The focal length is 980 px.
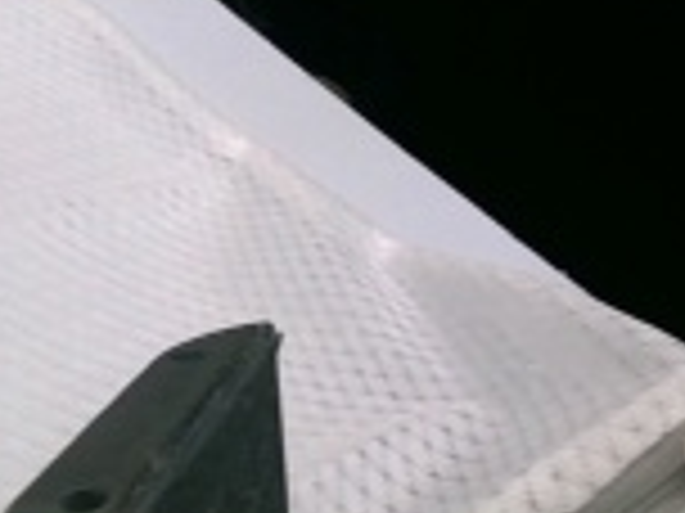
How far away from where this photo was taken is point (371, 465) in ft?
0.802

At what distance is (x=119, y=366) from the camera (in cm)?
25.5

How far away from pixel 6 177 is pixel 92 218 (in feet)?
0.093

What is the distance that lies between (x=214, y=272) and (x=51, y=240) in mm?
44

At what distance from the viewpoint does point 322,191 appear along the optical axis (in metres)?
0.356

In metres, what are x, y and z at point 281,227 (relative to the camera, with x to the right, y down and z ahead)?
(-0.018, -0.009, 0.328)

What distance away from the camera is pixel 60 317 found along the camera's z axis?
0.264m

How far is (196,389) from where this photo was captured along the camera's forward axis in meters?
0.086

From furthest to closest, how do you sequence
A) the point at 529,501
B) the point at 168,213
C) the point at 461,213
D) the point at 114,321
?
the point at 461,213, the point at 168,213, the point at 114,321, the point at 529,501

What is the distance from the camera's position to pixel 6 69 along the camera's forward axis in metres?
0.365

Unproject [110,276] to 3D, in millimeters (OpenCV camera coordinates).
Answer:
(-62, 6, 283)

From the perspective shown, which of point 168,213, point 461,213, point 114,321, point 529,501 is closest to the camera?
point 529,501

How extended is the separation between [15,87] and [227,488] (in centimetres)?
29.8

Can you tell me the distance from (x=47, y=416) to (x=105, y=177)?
0.355 feet

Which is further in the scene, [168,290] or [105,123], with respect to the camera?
[105,123]

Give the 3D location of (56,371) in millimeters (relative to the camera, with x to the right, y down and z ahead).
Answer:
(-67, 28, 247)

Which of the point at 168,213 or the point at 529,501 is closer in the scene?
the point at 529,501

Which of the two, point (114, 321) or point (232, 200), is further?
point (232, 200)

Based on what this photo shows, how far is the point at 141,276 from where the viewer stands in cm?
28.7

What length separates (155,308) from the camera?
0.910 ft

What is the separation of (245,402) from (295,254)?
22.9 centimetres

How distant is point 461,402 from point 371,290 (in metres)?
0.054

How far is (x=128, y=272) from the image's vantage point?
0.942ft
